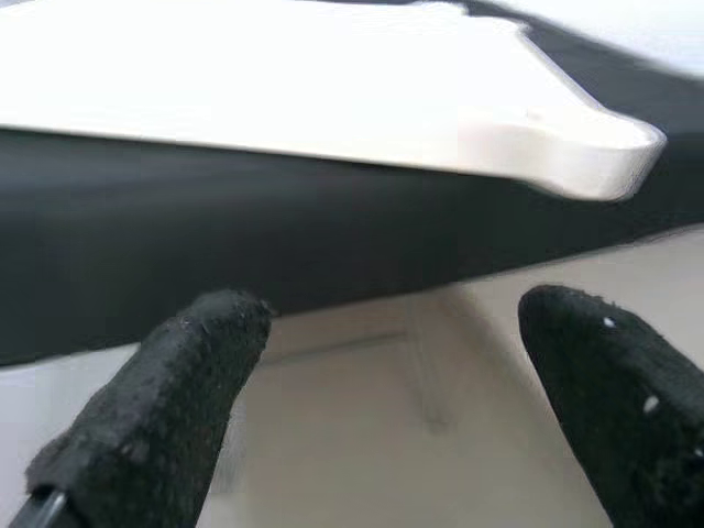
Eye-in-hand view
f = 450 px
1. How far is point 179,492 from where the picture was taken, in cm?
6.4
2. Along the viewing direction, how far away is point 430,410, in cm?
90.3
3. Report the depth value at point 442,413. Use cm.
90.5
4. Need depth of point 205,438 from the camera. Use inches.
2.8
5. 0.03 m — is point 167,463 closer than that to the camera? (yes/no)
no
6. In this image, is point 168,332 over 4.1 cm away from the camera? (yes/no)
yes
